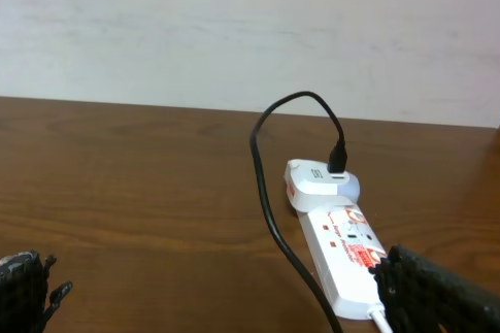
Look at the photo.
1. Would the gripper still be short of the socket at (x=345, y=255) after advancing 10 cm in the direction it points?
yep
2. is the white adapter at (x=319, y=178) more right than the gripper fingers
yep
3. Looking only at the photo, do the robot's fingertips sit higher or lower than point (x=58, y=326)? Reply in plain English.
In the photo, the robot's fingertips appear higher than point (x=58, y=326).
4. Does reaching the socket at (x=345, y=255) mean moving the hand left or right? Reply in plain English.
Pretty sure it's right.
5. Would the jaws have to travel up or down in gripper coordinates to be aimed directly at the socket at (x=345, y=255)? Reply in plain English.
In gripper coordinates, pointing straight at the socket at (x=345, y=255) requires the gripper to move down.
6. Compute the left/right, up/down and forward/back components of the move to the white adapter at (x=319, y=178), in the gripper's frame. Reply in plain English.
It's 11.4 cm right, 9.0 cm down and 23.7 cm forward.
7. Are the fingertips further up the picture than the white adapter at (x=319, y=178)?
Nope.
